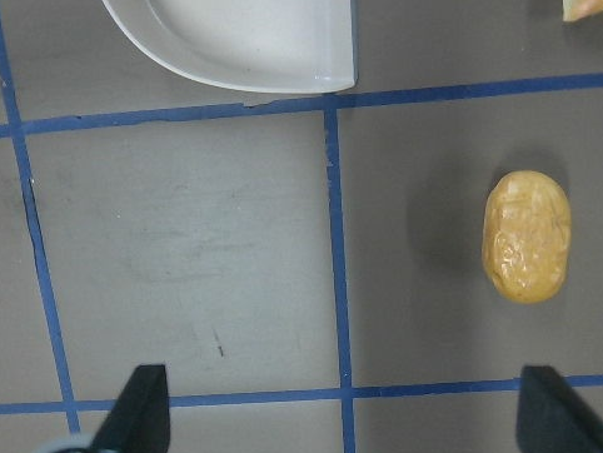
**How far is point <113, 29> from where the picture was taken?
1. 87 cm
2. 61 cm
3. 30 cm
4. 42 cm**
4.

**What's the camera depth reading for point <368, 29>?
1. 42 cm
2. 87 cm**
1.

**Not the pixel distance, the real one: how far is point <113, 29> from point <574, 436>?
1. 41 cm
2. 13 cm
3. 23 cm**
1.

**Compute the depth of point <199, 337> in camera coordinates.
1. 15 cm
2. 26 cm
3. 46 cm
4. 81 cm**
3.

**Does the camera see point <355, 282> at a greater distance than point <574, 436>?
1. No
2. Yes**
2.

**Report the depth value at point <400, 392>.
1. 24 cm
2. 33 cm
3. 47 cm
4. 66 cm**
3.

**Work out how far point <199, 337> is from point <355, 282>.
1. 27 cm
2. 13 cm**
2.

